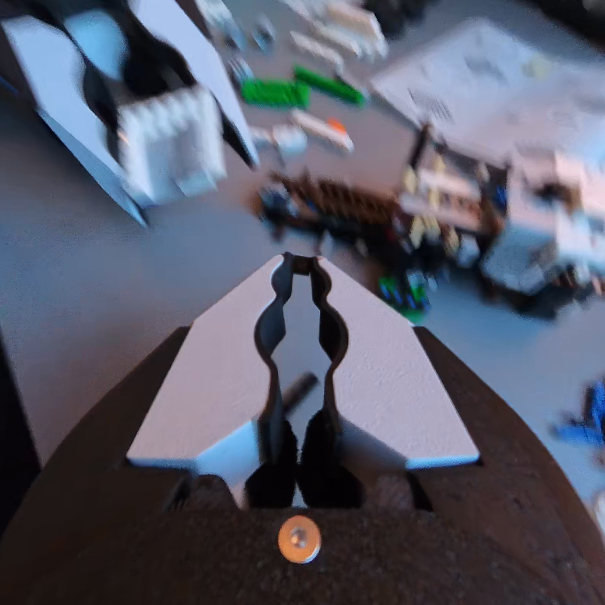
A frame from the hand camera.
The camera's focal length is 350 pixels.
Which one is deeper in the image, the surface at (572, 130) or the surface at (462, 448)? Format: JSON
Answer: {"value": "surface at (572, 130)"}
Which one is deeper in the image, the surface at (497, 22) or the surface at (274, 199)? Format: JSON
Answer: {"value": "surface at (497, 22)"}
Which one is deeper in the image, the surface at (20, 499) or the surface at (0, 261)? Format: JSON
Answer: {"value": "surface at (0, 261)"}
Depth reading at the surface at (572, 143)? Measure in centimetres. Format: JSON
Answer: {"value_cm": 26.5}
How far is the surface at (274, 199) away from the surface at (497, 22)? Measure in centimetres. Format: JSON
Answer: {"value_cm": 34.9}
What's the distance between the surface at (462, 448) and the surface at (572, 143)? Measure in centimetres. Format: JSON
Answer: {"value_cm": 30.5}
